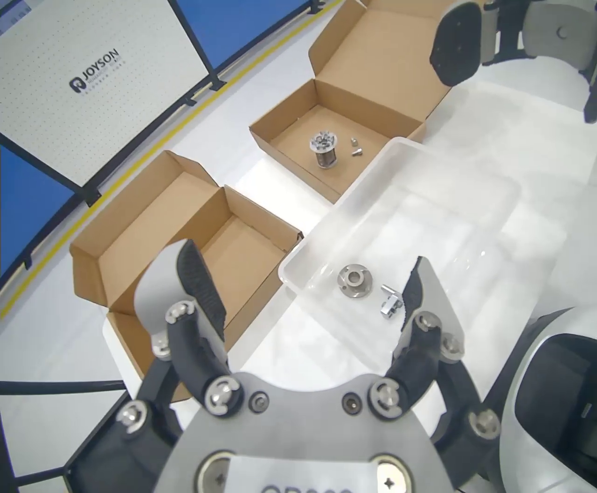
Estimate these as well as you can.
Question: What's the distance to the point at [319, 71] from the camera position? Measure in mm. No need to be exact. Tell me briefly.
Answer: Close to 518 mm.

Question: What's the distance to the point at [138, 436] from the camera position? Measure in mm. No need to be exact. Tell me briefly.
Answer: Close to 63 mm.

Question: What's the distance to the point at [352, 113] from the camera position? Measure in mm. No need to be exact. Tell me briefly.
Answer: Close to 494 mm.

Question: What's the distance to the point at [85, 324] from the camera position? Measure in mm. No need to be exact. Tell me briefly.
Answer: Close to 1164 mm.

Question: What's the distance to the point at [348, 376] from the camera position? Measure in mm. No need to be exact. Tell me briefly.
Answer: Close to 312 mm.

Question: What's the distance to the point at [263, 52] from the camera position? Measure in mm. No need to be exact. Tell me briefly.
Answer: Close to 1939 mm.

Question: how far away is the point at [509, 362] from the camera in this shot
Measure in mm. No need to be exact. Tell me briefly.
Answer: The camera is 275 mm from the point at [509, 362].

Question: What distance separates the point at [263, 52] from the point at [85, 324]? Measure in mm. No need to be exact. Tell me briefly.
Answer: It comes to 2493 mm.

